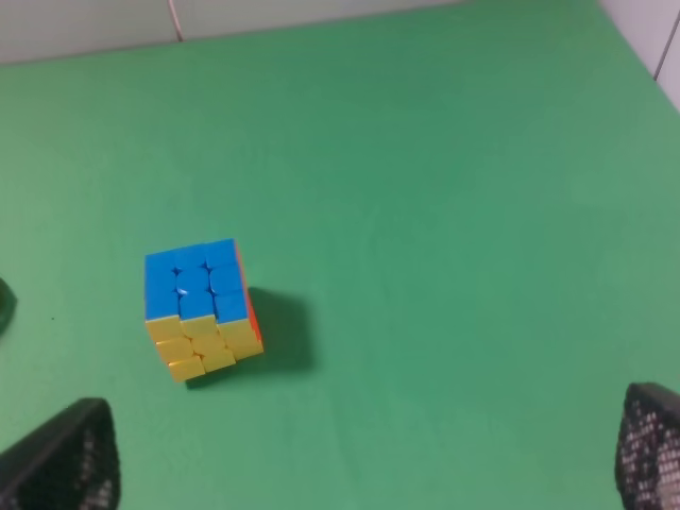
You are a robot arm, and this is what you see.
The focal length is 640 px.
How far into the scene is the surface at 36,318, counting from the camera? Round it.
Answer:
Somewhere near 41 cm.
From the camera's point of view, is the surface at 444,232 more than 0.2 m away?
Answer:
yes
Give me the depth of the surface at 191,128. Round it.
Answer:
Estimated at 53 cm.
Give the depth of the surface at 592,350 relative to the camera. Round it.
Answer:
Roughly 36 cm from the viewpoint.
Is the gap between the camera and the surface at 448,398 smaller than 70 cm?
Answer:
yes
